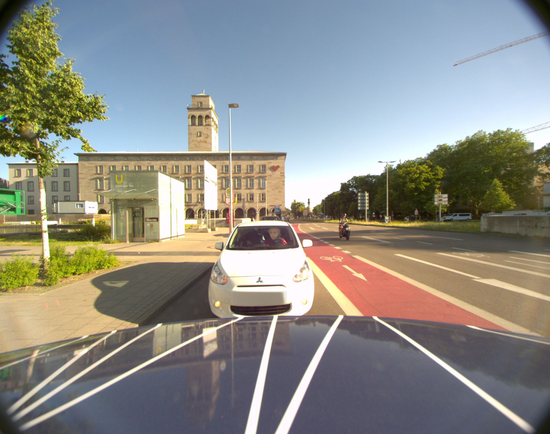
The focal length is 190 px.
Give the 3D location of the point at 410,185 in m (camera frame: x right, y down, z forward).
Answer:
(34.03, -8.57, 48.92)

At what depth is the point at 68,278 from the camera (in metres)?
4.67

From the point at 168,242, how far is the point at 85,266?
7.51 meters

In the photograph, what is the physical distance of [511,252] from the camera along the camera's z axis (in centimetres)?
765

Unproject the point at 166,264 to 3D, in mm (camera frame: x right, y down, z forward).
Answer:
(-3748, 1555, 6581)

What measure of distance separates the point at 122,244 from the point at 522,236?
2236cm

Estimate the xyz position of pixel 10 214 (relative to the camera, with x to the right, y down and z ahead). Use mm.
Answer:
(-57799, -983, 42102)

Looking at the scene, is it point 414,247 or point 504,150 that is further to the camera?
point 504,150

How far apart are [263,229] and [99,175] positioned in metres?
72.5

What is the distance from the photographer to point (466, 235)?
41.4 ft

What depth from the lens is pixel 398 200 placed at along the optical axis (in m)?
52.7

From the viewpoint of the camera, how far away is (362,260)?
6994mm

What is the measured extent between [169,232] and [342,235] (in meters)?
11.1

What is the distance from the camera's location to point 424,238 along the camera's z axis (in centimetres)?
1222

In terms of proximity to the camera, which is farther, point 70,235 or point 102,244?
point 70,235

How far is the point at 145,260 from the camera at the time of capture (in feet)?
23.7

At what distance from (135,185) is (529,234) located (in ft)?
71.3

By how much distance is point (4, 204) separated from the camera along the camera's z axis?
45075mm

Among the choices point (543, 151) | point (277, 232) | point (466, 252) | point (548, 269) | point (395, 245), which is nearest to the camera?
point (277, 232)

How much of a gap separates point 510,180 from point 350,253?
2936 inches

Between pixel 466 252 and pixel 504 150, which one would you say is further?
pixel 504 150

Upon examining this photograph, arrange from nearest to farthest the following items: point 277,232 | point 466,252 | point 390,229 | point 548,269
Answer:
point 277,232 < point 548,269 < point 466,252 < point 390,229

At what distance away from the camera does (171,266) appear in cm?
642
